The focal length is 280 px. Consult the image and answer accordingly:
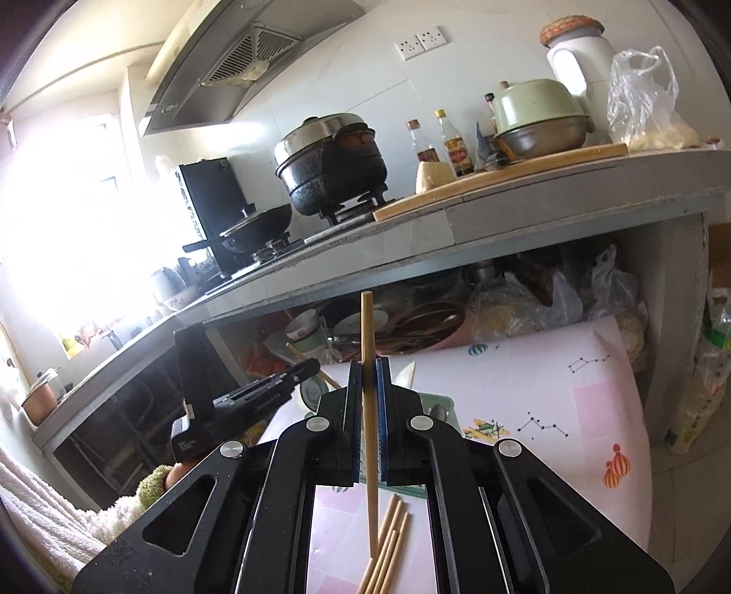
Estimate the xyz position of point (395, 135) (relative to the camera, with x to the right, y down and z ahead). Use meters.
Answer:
(0.076, -0.580, 0.868)

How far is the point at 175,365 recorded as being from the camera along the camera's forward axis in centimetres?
116.7

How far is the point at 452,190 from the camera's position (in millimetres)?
386

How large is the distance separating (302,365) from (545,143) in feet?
1.822

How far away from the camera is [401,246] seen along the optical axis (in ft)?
1.451

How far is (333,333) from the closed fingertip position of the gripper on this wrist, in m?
0.839

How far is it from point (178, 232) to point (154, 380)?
781 mm

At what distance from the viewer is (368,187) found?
0.649 m

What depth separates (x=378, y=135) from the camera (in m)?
0.889

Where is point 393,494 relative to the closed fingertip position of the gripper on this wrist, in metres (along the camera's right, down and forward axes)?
(0.025, 0.225, 0.184)

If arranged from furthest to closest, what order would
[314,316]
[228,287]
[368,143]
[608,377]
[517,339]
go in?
[314,316], [228,287], [368,143], [517,339], [608,377]

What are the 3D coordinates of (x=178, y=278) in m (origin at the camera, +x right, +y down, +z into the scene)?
(-1.097, -0.123, 1.296)

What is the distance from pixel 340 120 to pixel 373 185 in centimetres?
18.8

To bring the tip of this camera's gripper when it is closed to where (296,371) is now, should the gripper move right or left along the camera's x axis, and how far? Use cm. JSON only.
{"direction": "left", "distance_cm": 8.2}

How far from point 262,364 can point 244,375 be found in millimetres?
90

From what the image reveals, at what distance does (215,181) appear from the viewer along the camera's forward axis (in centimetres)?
112.5

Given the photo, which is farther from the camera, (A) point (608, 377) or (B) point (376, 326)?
(B) point (376, 326)

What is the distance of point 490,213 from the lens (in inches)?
14.12

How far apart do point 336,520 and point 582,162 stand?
1.979ft

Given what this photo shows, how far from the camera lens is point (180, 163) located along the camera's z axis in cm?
135.5

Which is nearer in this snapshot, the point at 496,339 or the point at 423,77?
the point at 496,339

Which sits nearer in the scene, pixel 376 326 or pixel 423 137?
pixel 423 137

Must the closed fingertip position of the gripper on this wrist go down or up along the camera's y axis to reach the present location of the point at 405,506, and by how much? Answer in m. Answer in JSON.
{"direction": "down", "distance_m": 0.230}

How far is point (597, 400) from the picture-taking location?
0.282m

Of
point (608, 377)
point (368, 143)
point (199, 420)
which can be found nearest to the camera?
point (199, 420)

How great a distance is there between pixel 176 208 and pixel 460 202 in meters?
1.390

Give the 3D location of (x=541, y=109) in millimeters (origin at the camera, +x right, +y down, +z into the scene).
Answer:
(303, -345, 351)
